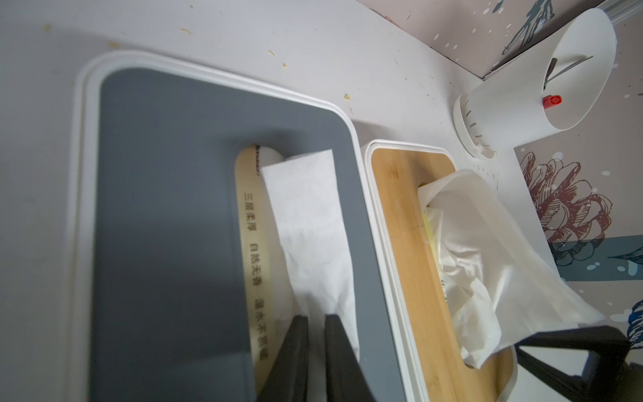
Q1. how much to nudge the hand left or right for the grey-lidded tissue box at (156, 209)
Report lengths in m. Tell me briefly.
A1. Looks like 0.063 meters left.

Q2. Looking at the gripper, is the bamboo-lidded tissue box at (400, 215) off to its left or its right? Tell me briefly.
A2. Hmm, right.

